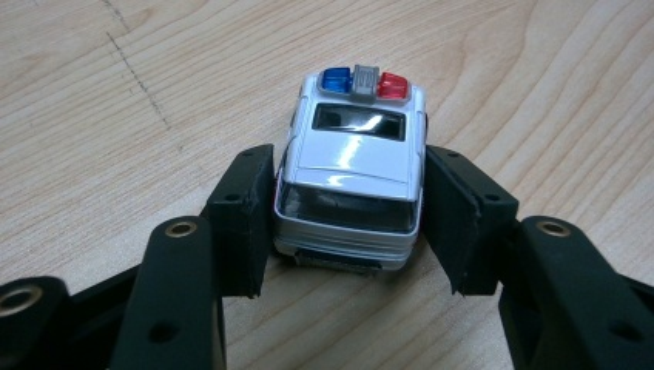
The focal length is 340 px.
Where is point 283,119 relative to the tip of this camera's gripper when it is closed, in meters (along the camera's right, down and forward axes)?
(-0.026, -0.031, 0.011)

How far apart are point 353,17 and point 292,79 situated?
0.150ft

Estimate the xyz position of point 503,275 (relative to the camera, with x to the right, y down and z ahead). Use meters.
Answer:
(0.039, 0.020, 0.073)

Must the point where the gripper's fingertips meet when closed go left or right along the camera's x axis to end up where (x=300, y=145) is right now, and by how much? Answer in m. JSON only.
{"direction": "left", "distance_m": 0.017}

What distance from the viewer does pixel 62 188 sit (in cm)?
11.0

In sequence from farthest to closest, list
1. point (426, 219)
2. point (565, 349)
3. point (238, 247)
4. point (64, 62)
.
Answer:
point (64, 62)
point (426, 219)
point (238, 247)
point (565, 349)

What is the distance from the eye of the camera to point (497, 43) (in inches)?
5.66

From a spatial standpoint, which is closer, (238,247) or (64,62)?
(238,247)

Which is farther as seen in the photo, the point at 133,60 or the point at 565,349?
the point at 133,60

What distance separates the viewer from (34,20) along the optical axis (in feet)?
0.48

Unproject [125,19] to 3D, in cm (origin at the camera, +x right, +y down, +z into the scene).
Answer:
(-9.0, -7.4, 14.8)

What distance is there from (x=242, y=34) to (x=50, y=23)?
0.09m

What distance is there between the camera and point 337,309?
9.4 cm

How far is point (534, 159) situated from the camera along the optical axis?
0.385 ft

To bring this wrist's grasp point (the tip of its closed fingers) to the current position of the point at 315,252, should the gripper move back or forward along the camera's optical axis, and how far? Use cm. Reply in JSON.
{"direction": "back", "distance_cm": 2.6}

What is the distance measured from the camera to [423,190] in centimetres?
9.5

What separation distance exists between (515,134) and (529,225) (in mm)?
66

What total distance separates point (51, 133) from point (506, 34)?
7.38 inches

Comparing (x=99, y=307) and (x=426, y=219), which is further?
(x=426, y=219)

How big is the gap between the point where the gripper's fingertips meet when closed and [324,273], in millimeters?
27

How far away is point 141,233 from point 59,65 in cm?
8.8

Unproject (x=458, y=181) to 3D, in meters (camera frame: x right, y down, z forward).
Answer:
(0.032, -0.001, 0.080)

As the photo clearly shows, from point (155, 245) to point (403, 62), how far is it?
4.59 inches

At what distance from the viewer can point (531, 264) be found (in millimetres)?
62

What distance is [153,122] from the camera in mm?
122

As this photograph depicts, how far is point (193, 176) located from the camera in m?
0.11

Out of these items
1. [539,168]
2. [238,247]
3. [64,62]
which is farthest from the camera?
[64,62]
